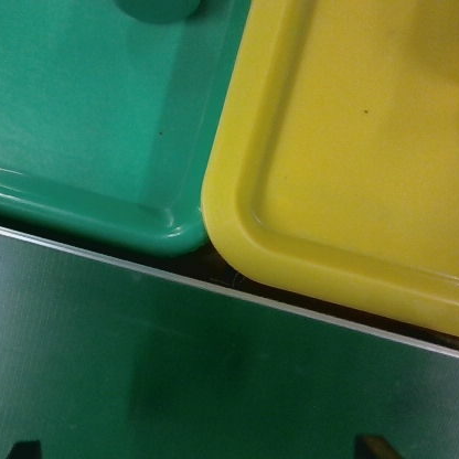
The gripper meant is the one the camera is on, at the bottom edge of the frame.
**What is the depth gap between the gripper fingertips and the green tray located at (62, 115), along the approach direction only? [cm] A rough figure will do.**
9 centimetres

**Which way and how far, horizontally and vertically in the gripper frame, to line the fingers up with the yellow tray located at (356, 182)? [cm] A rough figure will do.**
8 centimetres right, 9 centimetres up

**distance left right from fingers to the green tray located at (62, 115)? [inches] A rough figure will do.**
2 inches left

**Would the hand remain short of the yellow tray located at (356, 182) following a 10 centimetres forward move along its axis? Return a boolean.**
false

